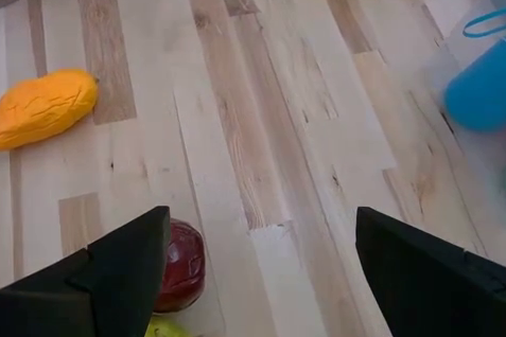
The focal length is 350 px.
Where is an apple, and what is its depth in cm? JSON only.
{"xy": [168, 330], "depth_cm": 26.7}
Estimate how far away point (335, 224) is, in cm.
34.7
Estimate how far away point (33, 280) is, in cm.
6.1
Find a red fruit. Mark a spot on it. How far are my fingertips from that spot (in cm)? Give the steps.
Where the fingertips would meet: pixel (264, 220), depth ≈ 10.9 cm
Red fruit: pixel (184, 271), depth ≈ 26.0 cm
Forward = object depth - fingertip depth = 26.0 - 10.9 = 15.1 cm
Right of the fingertips ≈ -4.6 cm
Down from the fingertips ≈ 6.5 cm
Total distance = √(forward² + right² + down²) = √(15.1² + (-4.6)² + 6.5²) = 17.1 cm
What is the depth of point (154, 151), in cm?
36.3
